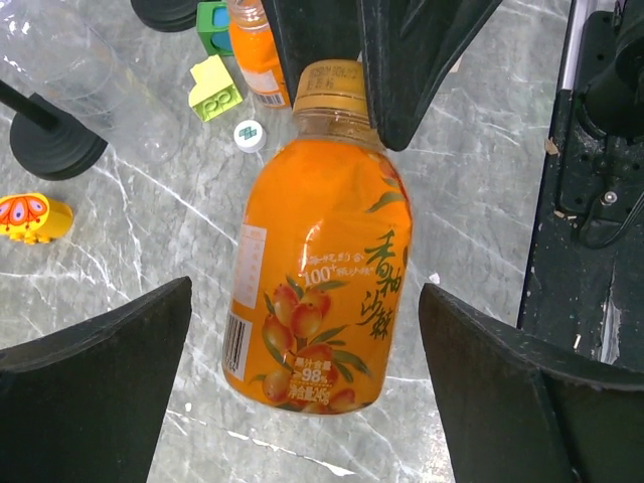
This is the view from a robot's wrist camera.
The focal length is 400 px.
[request] A pointer held at the stubby orange bottle at <325, 236> should indicate the yellow-green block at <215, 95>. Which way in the image does it aim horizontally, left or right?
[A] left
[B] right
[reply] [A] left
[request] A mislabeled point sits on the yellow-green block at <215, 95> although it was supposed to mark the stubby orange bottle at <325, 236>. Is the mistake an offset to the left or right?
[A] right
[B] left
[reply] [B] left
[request] With y pointing up, when moving the mouse from the yellow-green block at <215, 95> to the stubby orange bottle at <325, 236>, is the vertical offset positive or negative?
[A] positive
[B] negative
[reply] [B] negative
[request] A list sorted from nearest to farthest from the camera puts the stubby orange bottle at <325, 236> before the yellow-green block at <215, 95>. Is that order correct or wrong?
[A] correct
[B] wrong
[reply] [A] correct
[request] In a nearest-first ordering of the stubby orange bottle at <325, 236> and the white cap at <249, 135> by distance from the camera, would placing the white cap at <249, 135> first be wrong or correct?
[A] correct
[B] wrong
[reply] [B] wrong
